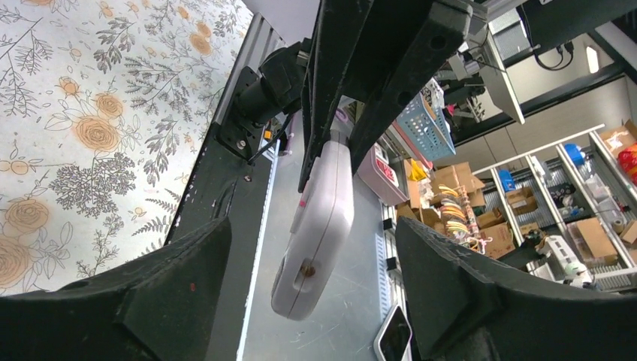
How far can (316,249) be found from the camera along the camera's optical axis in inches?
4.31

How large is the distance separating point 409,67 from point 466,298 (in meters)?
0.12

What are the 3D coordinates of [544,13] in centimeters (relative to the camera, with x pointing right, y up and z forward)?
(53.7, 40.7, 76.5)

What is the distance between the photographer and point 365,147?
0.619ft

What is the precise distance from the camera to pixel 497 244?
340.7 centimetres

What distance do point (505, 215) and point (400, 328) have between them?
3.54 metres

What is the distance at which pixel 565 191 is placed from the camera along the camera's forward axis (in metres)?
3.53

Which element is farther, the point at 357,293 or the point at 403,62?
the point at 357,293

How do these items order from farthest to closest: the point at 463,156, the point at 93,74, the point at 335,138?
the point at 463,156, the point at 93,74, the point at 335,138

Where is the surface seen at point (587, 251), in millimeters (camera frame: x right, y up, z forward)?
(2606, -657, 3108)

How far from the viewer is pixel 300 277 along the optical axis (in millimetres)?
114

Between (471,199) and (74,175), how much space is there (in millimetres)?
4094

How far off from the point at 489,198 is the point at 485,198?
0.05 m

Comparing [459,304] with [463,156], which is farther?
[463,156]

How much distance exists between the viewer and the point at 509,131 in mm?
4240

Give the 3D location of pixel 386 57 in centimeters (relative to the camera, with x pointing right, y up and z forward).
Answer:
(3.6, 6.8, 17.3)

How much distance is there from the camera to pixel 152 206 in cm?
35.4

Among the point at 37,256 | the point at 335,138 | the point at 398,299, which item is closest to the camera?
the point at 335,138

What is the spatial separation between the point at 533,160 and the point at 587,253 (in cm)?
120.7

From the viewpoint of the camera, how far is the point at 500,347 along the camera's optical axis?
0.210ft

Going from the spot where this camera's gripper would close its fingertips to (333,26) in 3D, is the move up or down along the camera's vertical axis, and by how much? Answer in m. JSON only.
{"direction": "up", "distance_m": 0.092}

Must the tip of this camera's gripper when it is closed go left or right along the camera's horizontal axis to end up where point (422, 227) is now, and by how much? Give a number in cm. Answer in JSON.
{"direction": "right", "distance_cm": 4.1}

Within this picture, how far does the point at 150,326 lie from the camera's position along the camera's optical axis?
0.07m

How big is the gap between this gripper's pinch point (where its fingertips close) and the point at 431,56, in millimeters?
96

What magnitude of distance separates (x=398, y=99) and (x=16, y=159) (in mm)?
317

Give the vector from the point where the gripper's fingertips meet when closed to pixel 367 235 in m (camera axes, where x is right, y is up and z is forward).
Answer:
(0.111, -0.100, 0.592)
